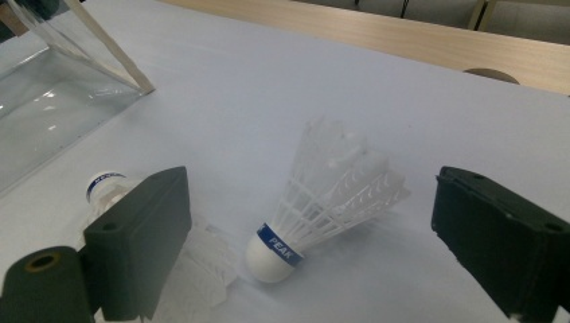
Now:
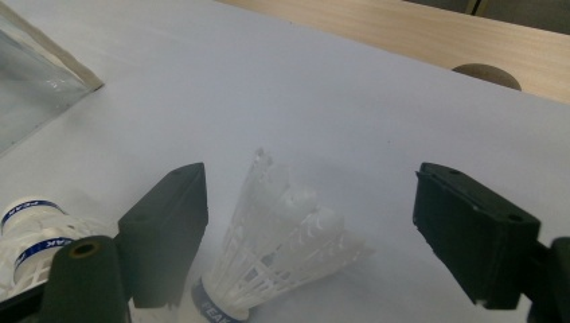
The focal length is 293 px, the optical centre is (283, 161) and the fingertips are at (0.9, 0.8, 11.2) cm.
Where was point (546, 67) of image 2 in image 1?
[541, 69]
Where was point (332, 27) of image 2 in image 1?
[350, 42]
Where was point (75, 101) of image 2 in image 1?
[131, 103]
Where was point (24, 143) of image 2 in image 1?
[90, 136]
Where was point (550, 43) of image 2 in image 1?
[544, 51]
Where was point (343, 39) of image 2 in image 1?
[362, 49]
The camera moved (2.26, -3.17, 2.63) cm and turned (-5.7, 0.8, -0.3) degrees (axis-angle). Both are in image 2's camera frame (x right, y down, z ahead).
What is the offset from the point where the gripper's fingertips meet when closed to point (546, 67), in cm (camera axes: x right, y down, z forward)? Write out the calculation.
In image 1: (541, 69)
Lens distortion: small
With the camera's turn undone = (541, 69) rotated by (5.7, -0.8, 0.3) degrees = (544, 39)
Disparity in y = 39 - 67 = -28 px
Pixels from centre = 39 - 161 = -122 px
Depth = (focal length · move down - pixels from centre · move ahead) / disparity = (293 · (-3.17) - (-122) · 2.63) / (-28) = (-928.81 - (-320.86)) / (-28) = -607.95 / (-28) = 21.7 cm
Right of the camera ≈ 19.7 cm
Down from the camera ≈ -7.0 cm
Offset = (right, down, depth) - fingertips = (19.7, -7.0, 21.7) - (0.9, 0.8, 11.2) = (18.8, -7.8, 10.5) cm
Between the fingers? no
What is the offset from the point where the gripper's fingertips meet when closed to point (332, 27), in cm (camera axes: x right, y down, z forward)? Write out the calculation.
In image 1: (350, 42)
Lens distortion: small
With the camera's turn undone = (350, 42) rotated by (5.7, -0.8, 0.3) degrees = (349, 7)
Disparity in y = 7 - 27 = -20 px
Pixels from centre = 7 - 161 = -154 px
Depth = (focal length · move down - pixels from centre · move ahead) / disparity = (293 · (-3.17) - (-154) · 2.63) / (-20) = (-928.81 - (-405.02)) / (-20) = -523.79 / (-20) = 26.2 cm
Right of the camera = (x - centre x) · depth / focal length = (332 - 283) · 26.2 / 293 = 4.4 cm
Down from the camera = (y - centre y) · depth / focal length = (27 - 161) · 26.2 / 293 = -12.0 cm
Offset = (right, down, depth) - fingertips = (4.4, -12.0, 26.2) - (0.9, 0.8, 11.2) = (3.5, -12.8, 15.0) cm
Between the fingers? no
